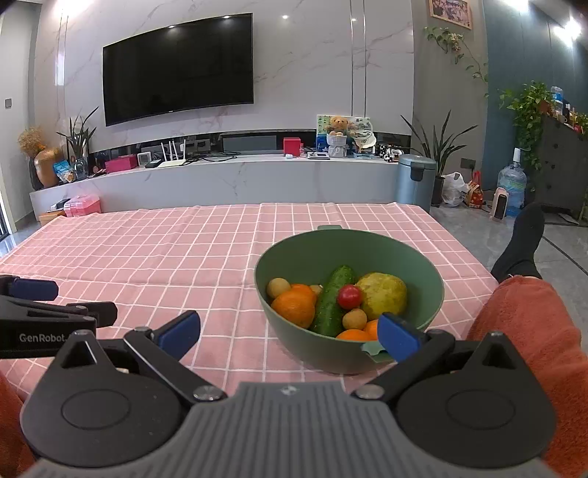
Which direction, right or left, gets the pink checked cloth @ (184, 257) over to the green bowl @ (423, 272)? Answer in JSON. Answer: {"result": "right"}
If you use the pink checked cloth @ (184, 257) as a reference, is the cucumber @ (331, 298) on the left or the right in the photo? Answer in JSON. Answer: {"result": "right"}
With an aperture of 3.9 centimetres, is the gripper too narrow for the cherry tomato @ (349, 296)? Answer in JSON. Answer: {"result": false}
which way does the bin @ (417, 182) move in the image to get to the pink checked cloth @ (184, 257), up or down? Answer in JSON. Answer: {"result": "down"}
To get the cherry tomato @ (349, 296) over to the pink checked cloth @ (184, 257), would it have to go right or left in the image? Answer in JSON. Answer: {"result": "left"}
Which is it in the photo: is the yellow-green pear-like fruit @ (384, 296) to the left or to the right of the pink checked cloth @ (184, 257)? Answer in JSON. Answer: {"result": "right"}
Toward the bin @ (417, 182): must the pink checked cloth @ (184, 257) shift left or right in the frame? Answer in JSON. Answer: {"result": "right"}
